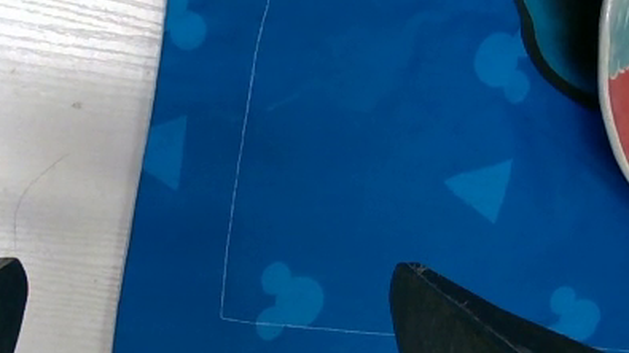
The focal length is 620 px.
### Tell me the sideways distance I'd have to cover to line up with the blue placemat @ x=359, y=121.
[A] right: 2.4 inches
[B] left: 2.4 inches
[A] right: 2.4 inches

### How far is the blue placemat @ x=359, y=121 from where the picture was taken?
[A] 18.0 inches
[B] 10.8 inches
[B] 10.8 inches

